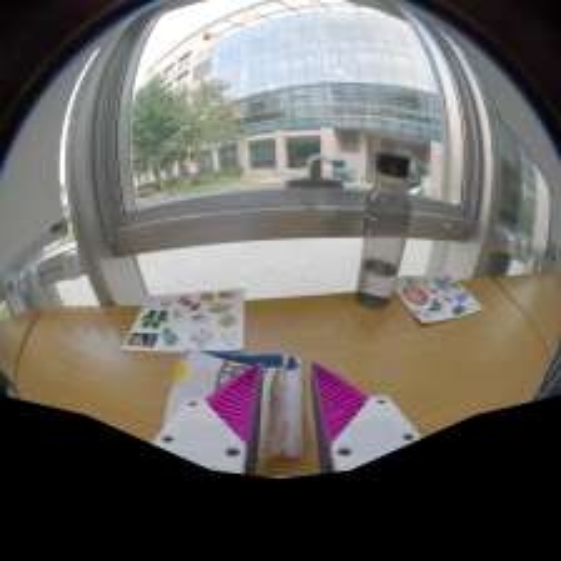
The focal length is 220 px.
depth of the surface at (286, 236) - 53cm.
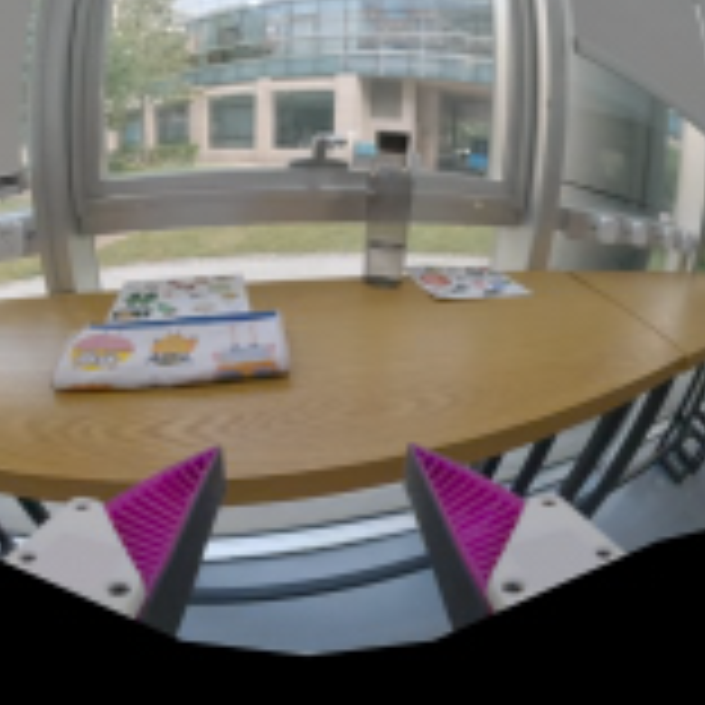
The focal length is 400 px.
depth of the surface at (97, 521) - 8cm.
